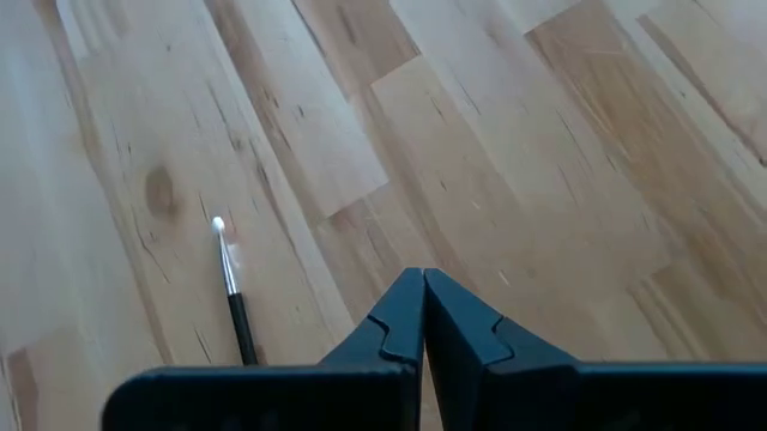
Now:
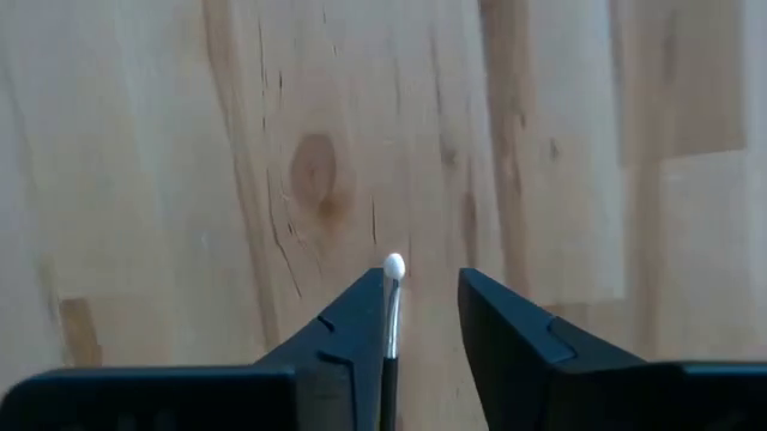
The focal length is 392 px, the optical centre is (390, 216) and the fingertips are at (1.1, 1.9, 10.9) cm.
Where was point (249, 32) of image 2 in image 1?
[107, 128]
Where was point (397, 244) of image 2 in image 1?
[220, 212]
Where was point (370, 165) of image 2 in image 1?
[192, 171]
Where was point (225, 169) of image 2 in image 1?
[105, 214]
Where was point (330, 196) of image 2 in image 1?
[172, 201]
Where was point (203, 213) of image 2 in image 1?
[95, 250]
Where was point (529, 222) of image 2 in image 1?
[301, 161]
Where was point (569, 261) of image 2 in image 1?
[339, 175]
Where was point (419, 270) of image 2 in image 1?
[239, 223]
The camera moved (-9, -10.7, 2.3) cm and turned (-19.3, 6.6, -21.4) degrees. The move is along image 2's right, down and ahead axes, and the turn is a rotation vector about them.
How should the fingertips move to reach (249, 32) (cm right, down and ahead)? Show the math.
Match in image 1: (107, 128)
Lens distortion: small
Corrected for the turn = (107, 128) rotated by (19.3, -6.6, 21.4) degrees = (58, -196)
Parallax in y = -196 - 32 = -228 px
Pixels from centre = -196 - 216 = -412 px
Depth = (focal length * move down - pixels from centre * move ahead) / parallax = (392 * (-10.7) - (-412) * 2.3) / (-228) = (-4194.4 - (-947.6)) / (-228) = -3246.8 / (-228) = 14.2 cm
Right of the camera = (x - centre x) * depth / focal length = (249 - 390) * 14.2 / 392 = -5.1 cm
Down from the camera = (y - centre y) * depth / focal length = (32 - 216) * 14.2 / 392 = -6.7 cm
Offset = (right, down, depth) - fingertips = (-5.1, -6.7, 14.2) - (1.1, 1.9, 10.9) = (-6.2, -8.6, 3.3) cm
Is that point where the fingertips would close? no
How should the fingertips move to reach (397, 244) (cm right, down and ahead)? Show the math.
Match in image 1: (220, 212)
Lens distortion: small
Corrected for the turn = (220, 212) rotated by (19.3, -6.6, 21.4) degrees = (187, -11)
Parallax in y = -11 - 244 = -255 px
Pixels from centre = -11 - 216 = -227 px
Depth = (focal length * move down - pixels from centre * move ahead) / parallax = (392 * (-10.7) - (-227) * 2.3) / (-255) = (-4194.4 - (-522.1)) / (-255) = -3672.3 / (-255) = 14.4 cm
Right of the camera = (x - centre x) * depth / focal length = (397 - 390) * 14.4 / 392 = 0.3 cm
Down from the camera = (y - centre y) * depth / focal length = (244 - 216) * 14.4 / 392 = 1.0 cm
Offset = (right, down, depth) - fingertips = (0.3, 1.0, 14.4) - (1.1, 1.9, 10.9) = (-0.8, -0.9, 3.5) cm
Is that point where the fingertips would close? no
